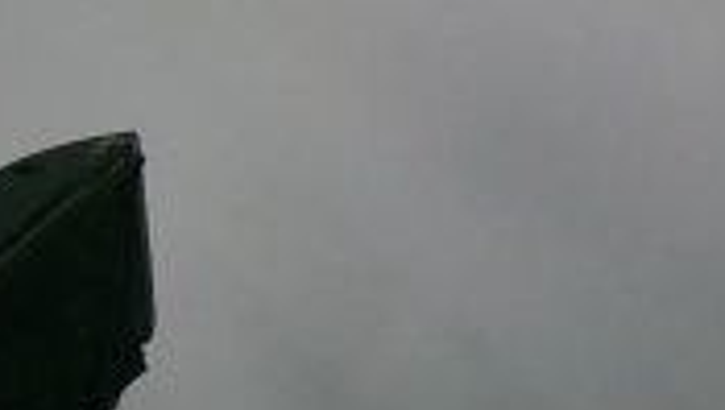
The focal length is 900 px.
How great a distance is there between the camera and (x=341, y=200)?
0.529 feet

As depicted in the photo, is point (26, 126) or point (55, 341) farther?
point (26, 126)

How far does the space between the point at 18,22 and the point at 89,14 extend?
0.02 m

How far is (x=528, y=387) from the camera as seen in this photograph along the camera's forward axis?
13.7cm

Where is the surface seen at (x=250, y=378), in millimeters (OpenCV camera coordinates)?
(-16, 26, 147)

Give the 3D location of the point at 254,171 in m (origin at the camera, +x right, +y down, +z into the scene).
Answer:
(-0.019, -0.006, 0.168)

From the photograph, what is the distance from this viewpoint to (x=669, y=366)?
0.13 meters

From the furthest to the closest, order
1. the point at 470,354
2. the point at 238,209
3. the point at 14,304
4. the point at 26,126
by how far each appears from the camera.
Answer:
the point at 26,126 > the point at 238,209 > the point at 470,354 > the point at 14,304

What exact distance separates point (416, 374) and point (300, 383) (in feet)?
0.06

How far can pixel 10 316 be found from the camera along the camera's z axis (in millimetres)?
71

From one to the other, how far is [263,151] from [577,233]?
60 millimetres

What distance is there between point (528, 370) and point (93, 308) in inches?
2.98

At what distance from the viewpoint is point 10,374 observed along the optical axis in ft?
0.23

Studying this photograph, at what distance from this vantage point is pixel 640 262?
143 millimetres

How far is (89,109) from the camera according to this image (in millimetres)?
184

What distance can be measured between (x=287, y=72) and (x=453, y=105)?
35 millimetres

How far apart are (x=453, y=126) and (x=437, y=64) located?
0.051 ft

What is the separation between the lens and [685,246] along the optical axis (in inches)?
5.63

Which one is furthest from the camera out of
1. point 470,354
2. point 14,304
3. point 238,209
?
point 238,209

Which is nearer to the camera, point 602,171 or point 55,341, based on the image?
point 55,341

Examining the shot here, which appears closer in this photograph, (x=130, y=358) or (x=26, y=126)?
(x=130, y=358)

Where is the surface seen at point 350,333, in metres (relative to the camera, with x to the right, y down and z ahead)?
(-0.001, 0.020, 0.148)

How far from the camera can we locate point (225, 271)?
15.9 cm
